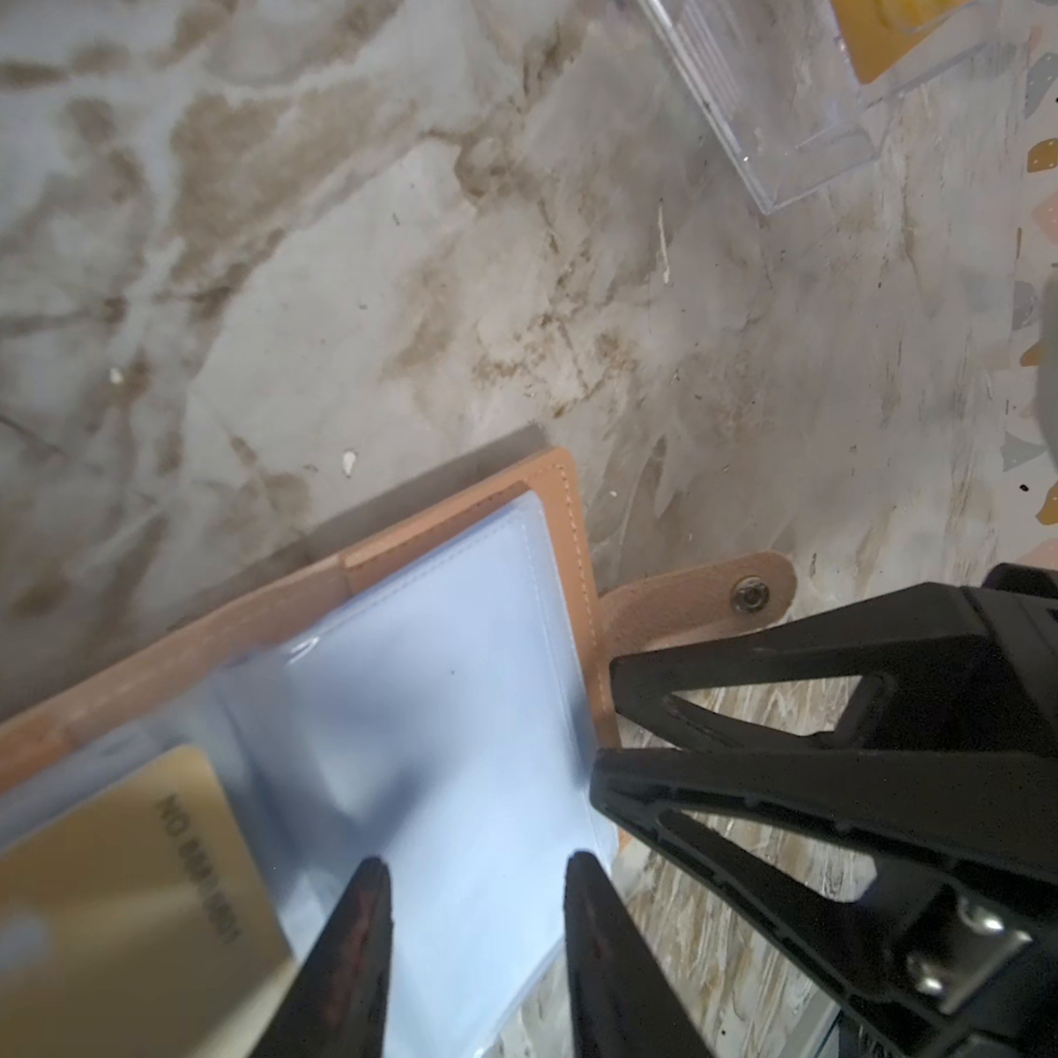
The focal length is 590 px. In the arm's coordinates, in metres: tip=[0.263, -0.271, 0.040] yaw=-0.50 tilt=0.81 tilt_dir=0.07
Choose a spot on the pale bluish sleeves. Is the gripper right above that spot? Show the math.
Pale bluish sleeves: at (449, 696)
Where the gripper would land: (414, 841)
Gap right in the picture ≈ 0.008 m
Gap up in the picture ≈ 0.024 m
Picture right, in the arm's axes = (cos(yaw), sin(yaw)) = (cos(-0.50), sin(-0.50)) = (0.878, -0.479)
Picture up, in the arm's axes = (-sin(yaw), cos(yaw)) = (0.479, 0.878)
Move = gap right × picture right + gap up × picture up = 0.008 × (0.878, -0.479) + 0.024 × (0.479, 0.878) = (0.019, 0.017) m
Goal = tip + move = (0.263, -0.271) + (0.019, 0.017) = (0.282, -0.254) m
Length of the move = √(0.019² + 0.017²) = 0.025 m
Lined up (within 0.02 m)? 0.025 ≥ 0.02, so no
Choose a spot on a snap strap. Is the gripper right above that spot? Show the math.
Snap strap: at (741, 594)
Where the gripper would land: (414, 841)
Gap right in the picture ≈ 0.089 m
Gap up in the picture ≈ 0.035 m
Picture right, in the arm's axes = (cos(yaw), sin(yaw)) = (cos(-0.50), sin(-0.50)) = (0.878, -0.479)
Picture up, in the arm's axes = (-sin(yaw), cos(yaw)) = (0.479, 0.878)
Move = gap right × picture right + gap up × picture up = 0.089 × (0.878, -0.479) + 0.035 × (0.479, 0.878) = (0.095, -0.012) m
Goal = tip + move = (0.263, -0.271) + (0.095, -0.012) = (0.358, -0.283) m
Length of the move = √(0.095² + (-0.012)²) = 0.096 m
Lined up (within 0.02 m)? 0.096 ≥ 0.02, so no
